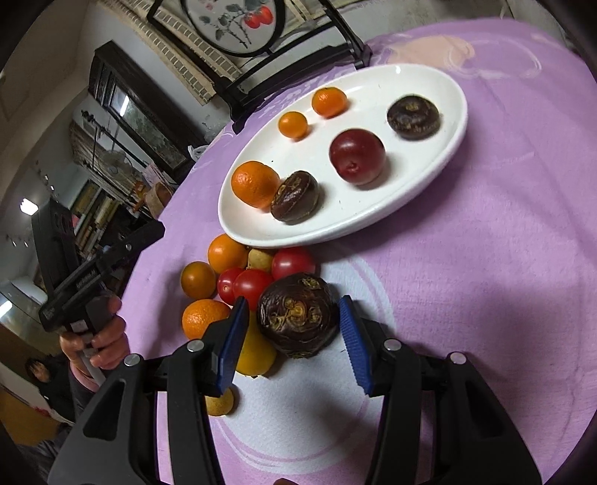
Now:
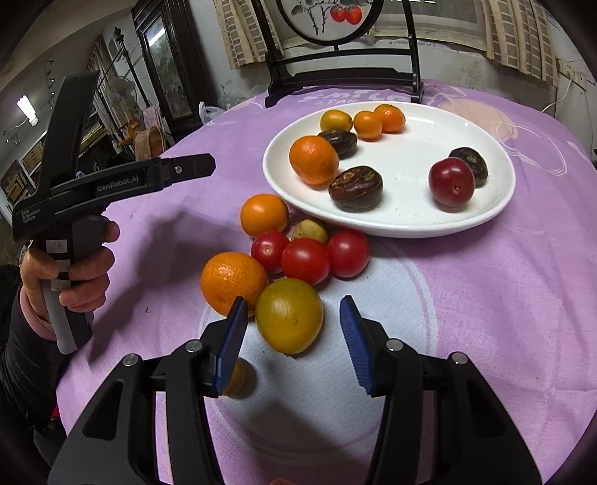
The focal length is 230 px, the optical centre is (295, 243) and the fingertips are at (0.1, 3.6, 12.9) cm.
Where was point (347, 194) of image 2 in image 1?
[279, 210]
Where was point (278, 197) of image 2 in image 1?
[228, 236]
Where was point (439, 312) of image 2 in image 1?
[397, 308]
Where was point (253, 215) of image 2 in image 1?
[214, 257]
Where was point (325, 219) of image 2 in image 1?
[258, 247]
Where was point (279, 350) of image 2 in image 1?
[243, 375]
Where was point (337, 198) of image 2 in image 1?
[276, 216]
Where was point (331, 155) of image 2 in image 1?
[264, 175]
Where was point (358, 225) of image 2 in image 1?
[290, 242]
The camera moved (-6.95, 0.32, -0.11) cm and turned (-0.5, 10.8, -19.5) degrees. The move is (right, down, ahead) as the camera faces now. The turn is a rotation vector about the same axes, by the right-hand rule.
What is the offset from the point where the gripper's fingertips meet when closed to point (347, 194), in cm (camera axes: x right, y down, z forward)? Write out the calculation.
Same point in image 1: (279, 210)
Lens distortion: small
With the camera's turn undone = (279, 210) rotated by (0.5, -10.8, 19.5) degrees = (248, 196)
Shift in x = 248 - 347 = -99 px
Pixels from centre = 248 - 295 = -47 px
Depth = (focal length · move right - pixels from centre · move ahead) / shift = (230 · (-6.95) - (-47) · (-0.11)) / (-99) = (-1598.5 - 5.17) / (-99) = -1603.67 / (-99) = 16.2 cm
Right of the camera ≈ 3.8 cm
Down from the camera ≈ -3.6 cm
Offset = (right, down, depth) - fingertips = (3.8, -3.6, 16.2) - (0.1, 3.6, 12.9) = (3.7, -7.2, 3.3) cm
Between the fingers? no
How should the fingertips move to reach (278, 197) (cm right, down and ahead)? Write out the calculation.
Same point in image 1: (228, 236)
Lens distortion: small
With the camera's turn undone = (228, 236) rotated by (0.5, -10.8, 19.5) degrees = (186, 202)
Shift in x = 186 - 278 = -92 px
Pixels from centre = 186 - 295 = -109 px
Depth = (focal length · move right - pixels from centre · move ahead) / shift = (230 · (-6.95) - (-109) · (-0.11)) / (-92) = (-1598.5 - 11.99) / (-92) = -1610.49 / (-92) = 17.5 cm
Right of the camera = (x - centre x) · depth / focal length = (278 - 295) · 17.5 / 230 = -1.3 cm
Down from the camera = (y - centre y) · depth / focal length = (197 - 243) · 17.5 / 230 = -3.5 cm
Offset = (right, down, depth) - fingertips = (-1.3, -3.5, 17.5) - (0.1, 3.6, 12.9) = (-1.4, -7.1, 4.6) cm
Between the fingers? no
